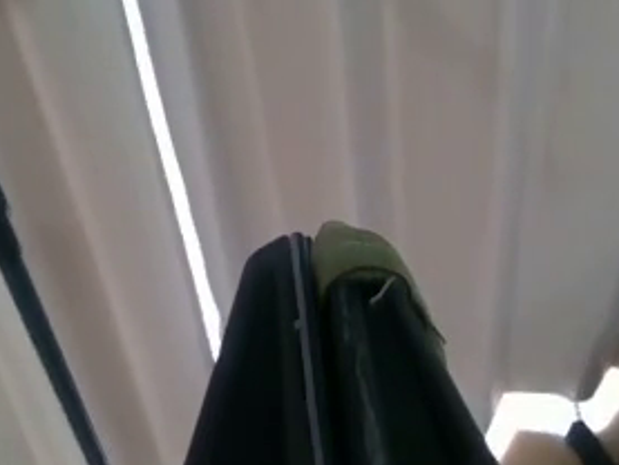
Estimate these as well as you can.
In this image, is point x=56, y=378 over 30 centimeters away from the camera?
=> Yes.
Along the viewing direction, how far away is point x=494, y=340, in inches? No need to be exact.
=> I'd say 43 inches.
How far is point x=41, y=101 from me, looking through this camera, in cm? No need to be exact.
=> Roughly 76 centimeters from the viewpoint.
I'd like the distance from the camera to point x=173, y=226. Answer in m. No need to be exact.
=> Point x=173, y=226 sits about 0.84 meters away.
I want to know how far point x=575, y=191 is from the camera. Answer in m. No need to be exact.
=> About 0.99 meters.
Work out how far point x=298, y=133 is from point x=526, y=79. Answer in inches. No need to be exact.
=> I'd say 10 inches.
